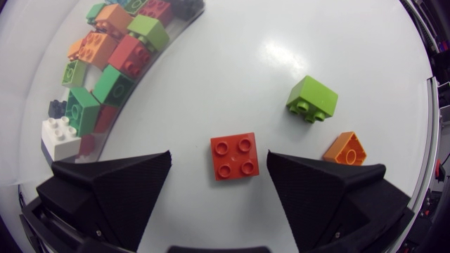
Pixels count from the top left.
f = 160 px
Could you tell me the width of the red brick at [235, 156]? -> 3.1cm
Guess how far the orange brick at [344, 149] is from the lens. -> 10.4cm
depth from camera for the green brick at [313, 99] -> 9.8cm
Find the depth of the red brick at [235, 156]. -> 10.9cm
